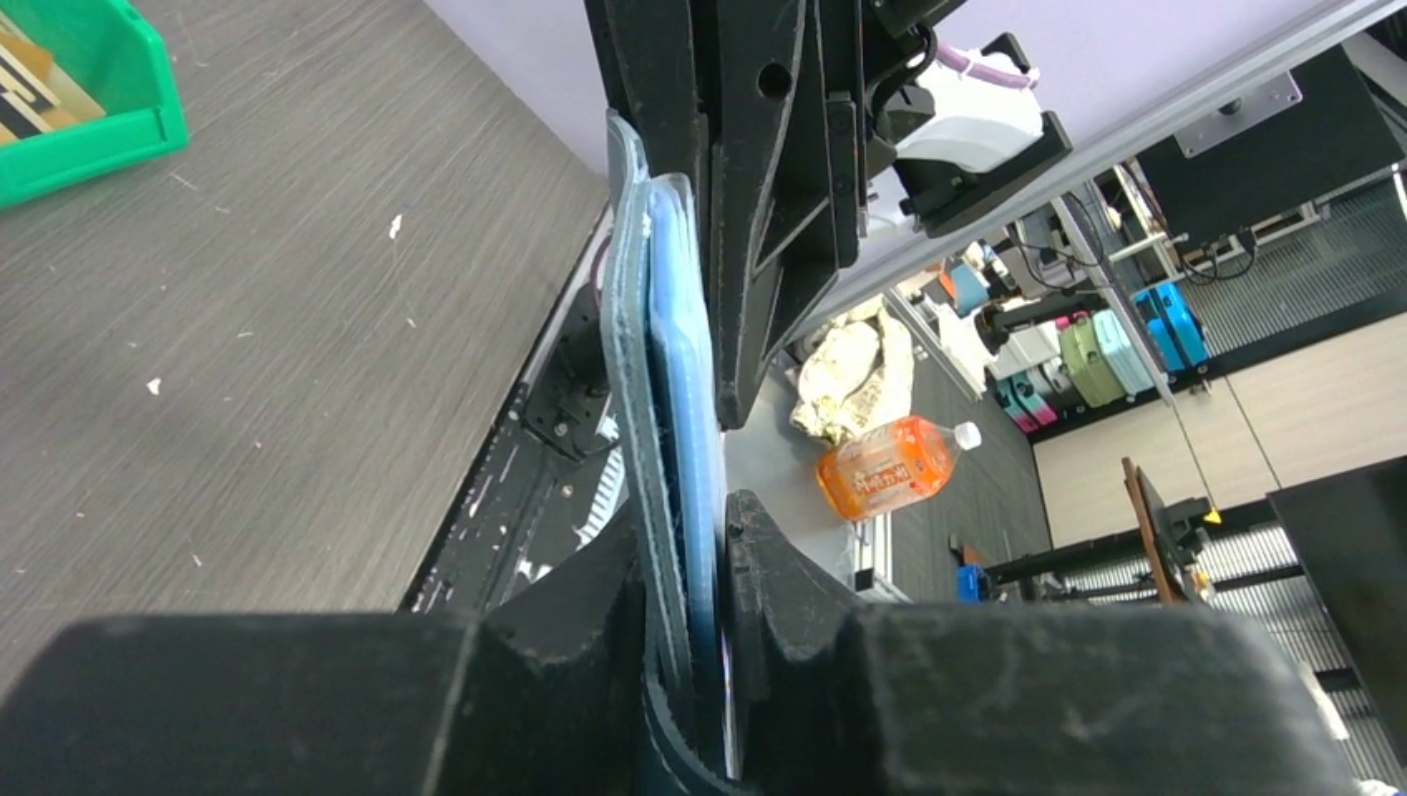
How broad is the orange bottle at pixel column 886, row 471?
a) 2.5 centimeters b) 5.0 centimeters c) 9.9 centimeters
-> c
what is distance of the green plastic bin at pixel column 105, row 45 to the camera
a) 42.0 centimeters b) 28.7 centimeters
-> a
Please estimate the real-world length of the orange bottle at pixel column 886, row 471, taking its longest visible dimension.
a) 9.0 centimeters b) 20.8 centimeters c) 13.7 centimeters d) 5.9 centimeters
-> b
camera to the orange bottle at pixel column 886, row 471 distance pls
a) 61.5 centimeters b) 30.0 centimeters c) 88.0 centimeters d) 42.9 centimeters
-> c
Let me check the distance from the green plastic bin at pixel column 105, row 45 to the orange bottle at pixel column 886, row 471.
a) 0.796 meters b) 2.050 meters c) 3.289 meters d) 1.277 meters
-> a
